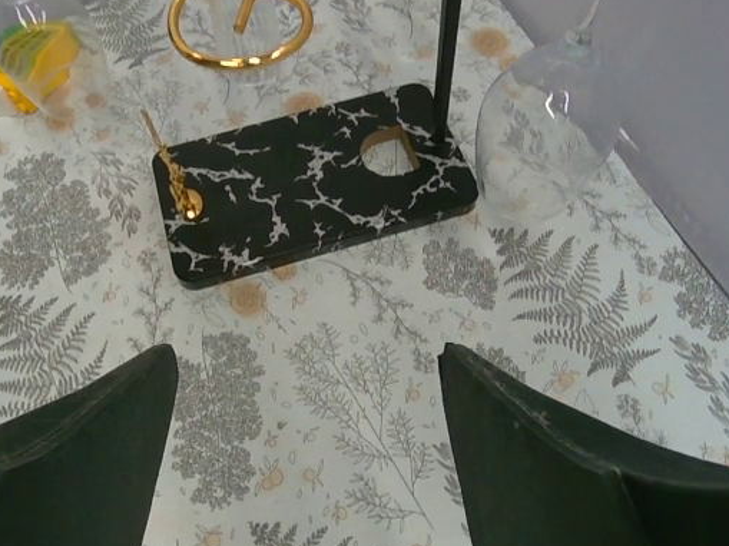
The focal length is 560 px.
With the gripper as reference, the floral cloth at <15, 278> sits to the left.
Along the gripper's pointing direction, the floral cloth at <15, 278> lies ahead of the fingertips by 233 mm.
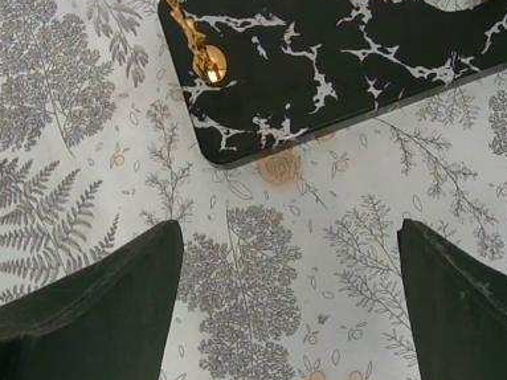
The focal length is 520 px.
With the gripper as reference, the floral cloth at <31, 130> sits to the left.
Along the gripper's pointing direction, the floral cloth at <31, 130> lies ahead of the fingertips by 187 mm.
